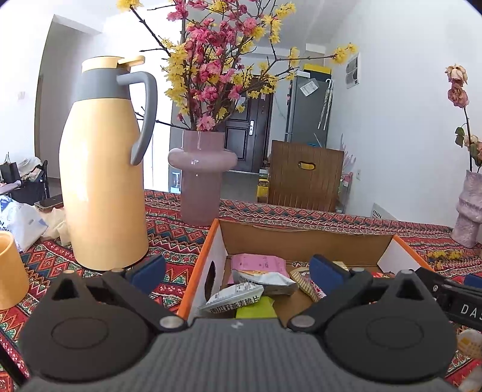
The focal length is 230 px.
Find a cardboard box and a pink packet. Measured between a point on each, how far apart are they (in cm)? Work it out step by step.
Cardboard box: at (304, 241), depth ≈ 35.0 cm
Pink packet: at (259, 264), depth ≈ 32.4 cm
Offset in the image plane ≈ 8.1 cm
Depth offset = 35.0 − 32.4 = 2.6 cm
Straight-line distance = √(offset in the image plane² + depth offset²) = √(8.1² + 2.6²) = 8.5 cm
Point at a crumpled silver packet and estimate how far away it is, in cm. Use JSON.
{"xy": [265, 279], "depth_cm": 24.8}
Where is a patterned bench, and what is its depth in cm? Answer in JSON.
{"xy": [172, 238], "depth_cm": 41.2}
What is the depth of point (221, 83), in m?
0.36
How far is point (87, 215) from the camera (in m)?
0.26
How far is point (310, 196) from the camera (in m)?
1.16
